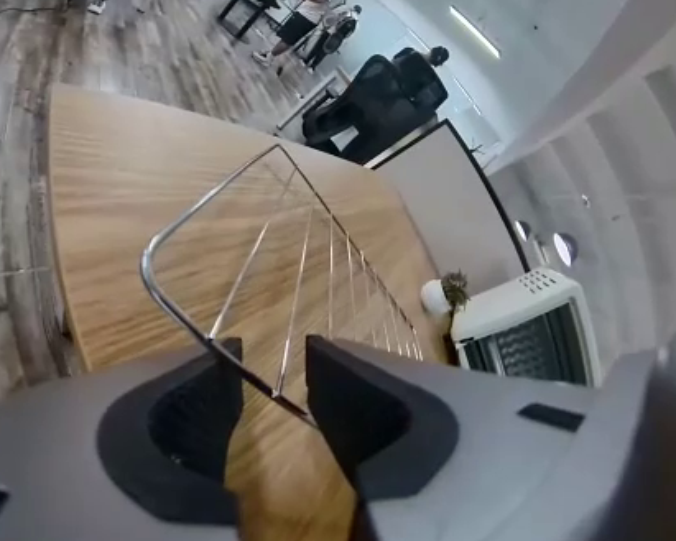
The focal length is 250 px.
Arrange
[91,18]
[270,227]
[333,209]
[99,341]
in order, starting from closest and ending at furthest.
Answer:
[99,341], [270,227], [333,209], [91,18]

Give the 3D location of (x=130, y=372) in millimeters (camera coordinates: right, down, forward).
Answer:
(-63, 37, 62)

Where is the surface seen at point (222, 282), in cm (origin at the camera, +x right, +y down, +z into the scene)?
(-6.6, 0.9, 13.5)

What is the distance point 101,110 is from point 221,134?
103 millimetres

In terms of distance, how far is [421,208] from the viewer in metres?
0.75

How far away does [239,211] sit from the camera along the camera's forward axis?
164mm

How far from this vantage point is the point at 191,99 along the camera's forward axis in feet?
3.58

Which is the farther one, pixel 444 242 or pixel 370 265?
pixel 444 242

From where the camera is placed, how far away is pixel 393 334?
30.5cm

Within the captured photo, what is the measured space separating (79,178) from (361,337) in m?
0.24

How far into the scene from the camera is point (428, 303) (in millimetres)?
459

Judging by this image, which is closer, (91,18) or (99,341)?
(99,341)

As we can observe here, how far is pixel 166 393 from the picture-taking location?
0.06 m

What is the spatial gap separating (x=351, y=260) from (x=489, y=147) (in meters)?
5.11

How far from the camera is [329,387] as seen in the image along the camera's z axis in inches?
4.00

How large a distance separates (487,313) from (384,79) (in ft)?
3.95

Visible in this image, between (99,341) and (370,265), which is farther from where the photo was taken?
(370,265)

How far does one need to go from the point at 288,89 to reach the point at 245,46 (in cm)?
76.4

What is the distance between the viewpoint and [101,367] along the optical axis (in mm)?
71

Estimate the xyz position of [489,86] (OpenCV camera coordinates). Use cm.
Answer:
(292.8, -305.0, 356.2)

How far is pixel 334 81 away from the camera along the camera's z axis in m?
1.59

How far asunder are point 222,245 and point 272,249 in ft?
0.14

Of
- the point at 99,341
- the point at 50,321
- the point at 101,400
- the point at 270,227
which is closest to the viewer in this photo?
the point at 101,400
